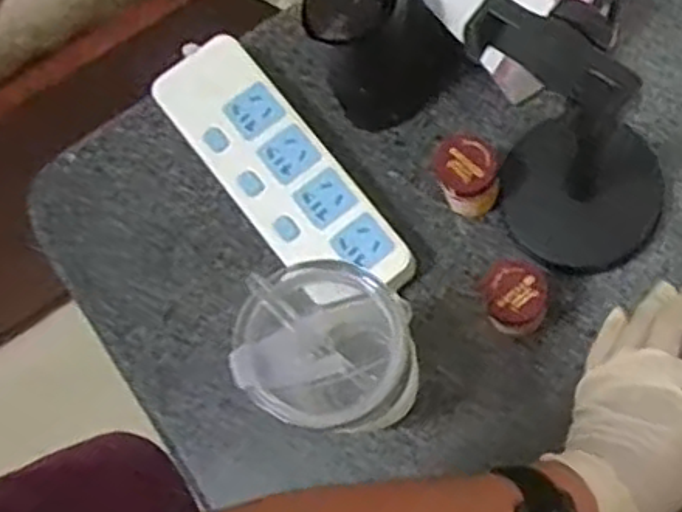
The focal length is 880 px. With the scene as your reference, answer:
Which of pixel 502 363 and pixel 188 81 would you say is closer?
pixel 502 363

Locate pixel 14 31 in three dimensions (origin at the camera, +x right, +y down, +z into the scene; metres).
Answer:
(-0.321, -0.225, 0.990)

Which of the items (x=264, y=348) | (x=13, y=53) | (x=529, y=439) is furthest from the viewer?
(x=13, y=53)

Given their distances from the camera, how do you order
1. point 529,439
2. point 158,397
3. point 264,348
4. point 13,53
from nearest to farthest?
point 264,348 < point 529,439 < point 158,397 < point 13,53

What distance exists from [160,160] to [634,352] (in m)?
0.353

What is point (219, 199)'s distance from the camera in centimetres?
64.8

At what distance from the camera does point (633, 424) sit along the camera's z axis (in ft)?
1.585

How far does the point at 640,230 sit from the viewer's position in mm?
575

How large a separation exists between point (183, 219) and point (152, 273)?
0.142 feet

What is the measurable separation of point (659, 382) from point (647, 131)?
195 millimetres

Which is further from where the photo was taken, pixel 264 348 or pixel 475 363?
pixel 475 363

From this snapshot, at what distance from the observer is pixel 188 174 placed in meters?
0.654

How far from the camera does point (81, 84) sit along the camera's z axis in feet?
3.446

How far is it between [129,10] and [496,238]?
0.590m

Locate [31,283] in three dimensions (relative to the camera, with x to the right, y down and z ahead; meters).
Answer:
(-0.410, 0.040, 1.310)

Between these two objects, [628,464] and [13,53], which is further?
[13,53]

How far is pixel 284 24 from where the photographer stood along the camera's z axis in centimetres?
69.4

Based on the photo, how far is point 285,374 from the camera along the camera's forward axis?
0.461m

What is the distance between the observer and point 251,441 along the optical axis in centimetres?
57.9

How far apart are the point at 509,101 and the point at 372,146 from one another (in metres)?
0.103

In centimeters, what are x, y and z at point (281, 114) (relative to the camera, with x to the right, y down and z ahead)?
(-3.8, -9.6, 62.6)

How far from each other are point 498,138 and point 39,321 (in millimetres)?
962

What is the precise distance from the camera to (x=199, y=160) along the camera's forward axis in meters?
0.650
